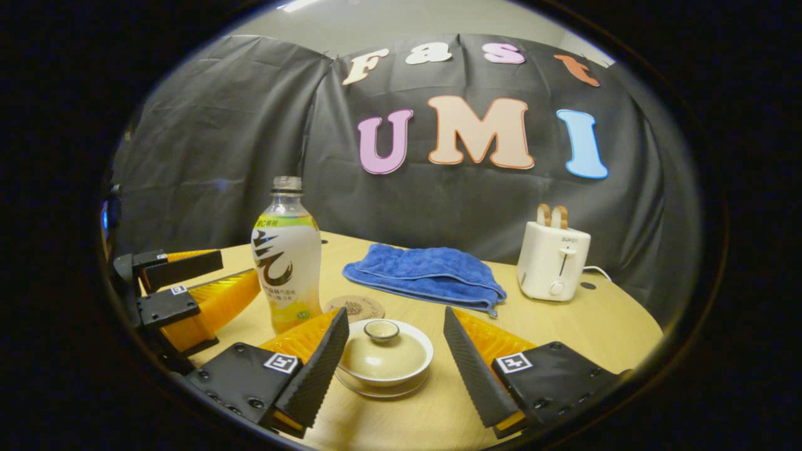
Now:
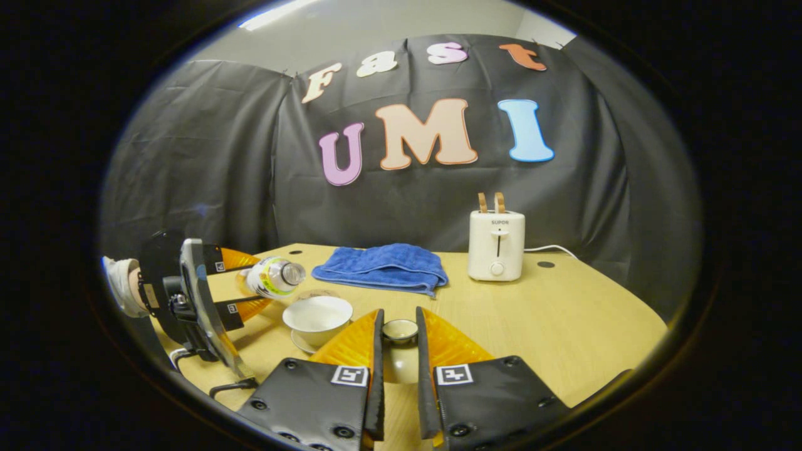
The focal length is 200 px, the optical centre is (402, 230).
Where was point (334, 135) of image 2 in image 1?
[377, 120]
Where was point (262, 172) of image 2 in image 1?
[291, 152]
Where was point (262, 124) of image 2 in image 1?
[297, 101]
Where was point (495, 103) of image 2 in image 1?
[554, 111]
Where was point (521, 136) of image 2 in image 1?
[578, 149]
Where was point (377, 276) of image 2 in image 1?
[427, 286]
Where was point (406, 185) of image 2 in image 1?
[453, 183]
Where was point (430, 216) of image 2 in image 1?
[476, 220]
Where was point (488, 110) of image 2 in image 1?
[546, 117]
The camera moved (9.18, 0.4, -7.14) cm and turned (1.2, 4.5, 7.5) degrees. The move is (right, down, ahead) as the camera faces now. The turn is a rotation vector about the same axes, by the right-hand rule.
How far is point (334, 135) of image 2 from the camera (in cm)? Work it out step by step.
Same point in image 1: (377, 120)
Lens distortion: too large to triangulate
Estimated depth: about 85.4 cm
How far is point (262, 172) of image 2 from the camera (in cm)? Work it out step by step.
Same point in image 1: (291, 152)
Lens distortion: too large to triangulate
Estimated depth: about 96.8 cm
